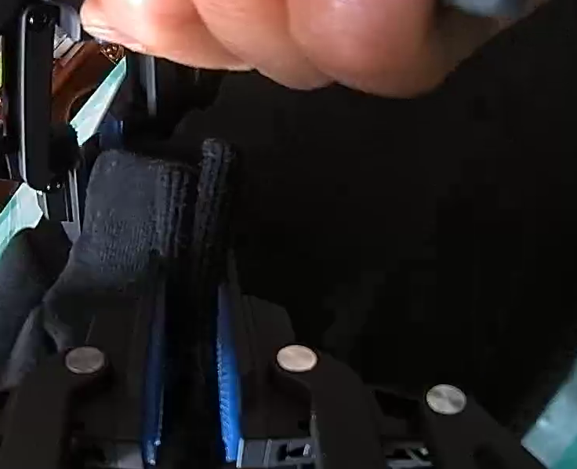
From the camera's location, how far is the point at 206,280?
113 mm

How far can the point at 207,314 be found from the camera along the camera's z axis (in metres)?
0.113

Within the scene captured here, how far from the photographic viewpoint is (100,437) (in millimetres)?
67

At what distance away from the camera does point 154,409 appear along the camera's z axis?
75 mm

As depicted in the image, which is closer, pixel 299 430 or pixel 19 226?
pixel 299 430

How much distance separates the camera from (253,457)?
73 mm

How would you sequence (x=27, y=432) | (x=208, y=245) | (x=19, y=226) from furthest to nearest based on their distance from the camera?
(x=19, y=226)
(x=208, y=245)
(x=27, y=432)

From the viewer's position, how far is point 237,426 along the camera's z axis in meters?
0.075

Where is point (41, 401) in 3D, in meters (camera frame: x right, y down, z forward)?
(-0.036, 0.028, 0.066)

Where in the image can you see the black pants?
[473,197]

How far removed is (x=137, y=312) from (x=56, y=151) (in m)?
0.109

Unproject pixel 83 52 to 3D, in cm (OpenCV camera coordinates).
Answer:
(-48.7, -42.9, 102.8)

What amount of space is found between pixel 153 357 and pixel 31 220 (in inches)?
14.62

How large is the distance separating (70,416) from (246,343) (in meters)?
0.037

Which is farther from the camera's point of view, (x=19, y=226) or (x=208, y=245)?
(x=19, y=226)

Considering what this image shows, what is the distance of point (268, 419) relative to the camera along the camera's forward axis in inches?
3.01

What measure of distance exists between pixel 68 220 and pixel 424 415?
17.1 centimetres

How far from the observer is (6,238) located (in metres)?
0.426
